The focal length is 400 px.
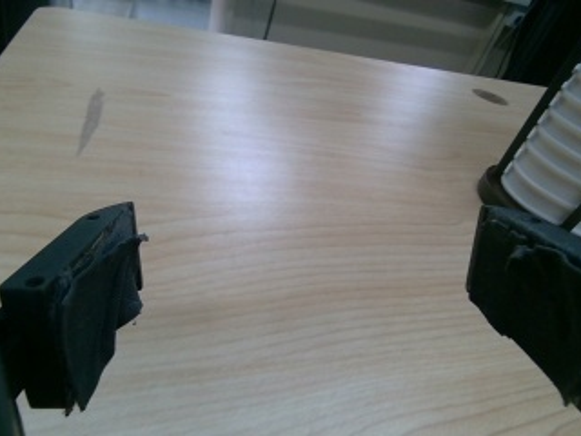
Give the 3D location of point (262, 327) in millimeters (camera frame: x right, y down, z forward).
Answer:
(-12, 46, 166)

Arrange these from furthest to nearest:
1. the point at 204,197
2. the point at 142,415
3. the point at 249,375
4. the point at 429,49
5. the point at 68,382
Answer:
the point at 429,49
the point at 204,197
the point at 249,375
the point at 142,415
the point at 68,382

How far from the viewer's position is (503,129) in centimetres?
45.0

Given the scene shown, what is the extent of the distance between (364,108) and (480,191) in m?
0.143

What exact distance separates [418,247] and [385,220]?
0.087 ft

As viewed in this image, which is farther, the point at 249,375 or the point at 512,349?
the point at 512,349

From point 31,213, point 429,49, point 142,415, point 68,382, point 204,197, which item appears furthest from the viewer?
point 429,49

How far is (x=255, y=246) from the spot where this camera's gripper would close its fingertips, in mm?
92

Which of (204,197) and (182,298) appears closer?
(182,298)

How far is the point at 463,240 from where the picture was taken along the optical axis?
257 mm

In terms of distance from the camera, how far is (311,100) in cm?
37.7

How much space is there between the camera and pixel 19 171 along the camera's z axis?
20.1 cm

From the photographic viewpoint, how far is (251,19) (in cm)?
151.9

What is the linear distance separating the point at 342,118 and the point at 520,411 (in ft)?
0.859

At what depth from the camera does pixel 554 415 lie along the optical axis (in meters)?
0.171

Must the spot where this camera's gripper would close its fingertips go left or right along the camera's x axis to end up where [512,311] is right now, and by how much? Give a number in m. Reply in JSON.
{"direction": "right", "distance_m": 0.046}

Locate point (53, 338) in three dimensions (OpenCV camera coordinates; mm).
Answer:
(-39, 20, 62)

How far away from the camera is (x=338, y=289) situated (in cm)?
19.5

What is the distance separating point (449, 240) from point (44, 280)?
236 millimetres

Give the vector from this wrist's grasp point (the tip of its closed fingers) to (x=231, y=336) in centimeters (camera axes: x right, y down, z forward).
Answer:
(-2.6, 4.1, 4.4)

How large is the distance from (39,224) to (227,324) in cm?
10.2

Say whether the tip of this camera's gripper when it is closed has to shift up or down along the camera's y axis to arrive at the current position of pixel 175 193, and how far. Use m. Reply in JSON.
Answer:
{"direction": "up", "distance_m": 0.021}

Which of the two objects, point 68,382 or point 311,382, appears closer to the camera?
point 68,382

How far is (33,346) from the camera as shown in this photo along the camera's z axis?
6.3 cm

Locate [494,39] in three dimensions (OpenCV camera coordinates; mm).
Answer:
(904, -795, 1801)

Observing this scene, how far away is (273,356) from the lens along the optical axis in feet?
0.514

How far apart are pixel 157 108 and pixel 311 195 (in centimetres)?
13.9
